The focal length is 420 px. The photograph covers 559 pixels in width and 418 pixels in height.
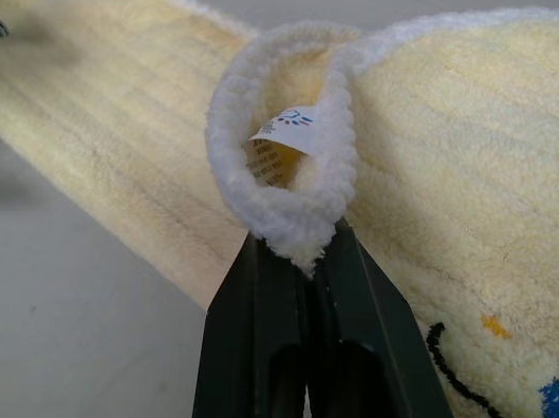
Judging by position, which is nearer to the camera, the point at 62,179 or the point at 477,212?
the point at 477,212

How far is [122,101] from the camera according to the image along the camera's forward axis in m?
0.171

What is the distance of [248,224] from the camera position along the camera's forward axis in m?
0.069

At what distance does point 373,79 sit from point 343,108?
28 millimetres

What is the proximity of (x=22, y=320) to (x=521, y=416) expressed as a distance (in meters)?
0.158

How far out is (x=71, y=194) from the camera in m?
0.167

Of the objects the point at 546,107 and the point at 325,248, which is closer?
the point at 325,248

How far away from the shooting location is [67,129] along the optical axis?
17.3cm

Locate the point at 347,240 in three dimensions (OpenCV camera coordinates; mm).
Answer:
(11, 5, 70)

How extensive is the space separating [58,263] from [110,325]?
3.6 cm

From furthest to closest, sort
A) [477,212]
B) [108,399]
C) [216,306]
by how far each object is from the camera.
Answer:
[108,399] → [477,212] → [216,306]

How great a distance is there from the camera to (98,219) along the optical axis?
0.518 ft

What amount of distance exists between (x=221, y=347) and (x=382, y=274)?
0.090 feet

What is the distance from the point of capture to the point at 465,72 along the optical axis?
116mm

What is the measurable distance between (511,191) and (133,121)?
0.437ft

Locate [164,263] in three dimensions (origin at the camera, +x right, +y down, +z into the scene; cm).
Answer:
(-3.9, 1.8, 13.9)

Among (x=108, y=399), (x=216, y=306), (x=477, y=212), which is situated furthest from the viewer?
(x=108, y=399)

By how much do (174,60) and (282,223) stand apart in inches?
5.48

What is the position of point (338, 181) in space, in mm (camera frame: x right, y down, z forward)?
(11, -5, 76)

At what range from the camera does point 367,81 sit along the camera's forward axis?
113mm

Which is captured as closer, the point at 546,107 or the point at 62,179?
the point at 546,107

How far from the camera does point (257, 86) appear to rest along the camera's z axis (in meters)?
0.097

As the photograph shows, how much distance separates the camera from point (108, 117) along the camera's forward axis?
0.168 metres
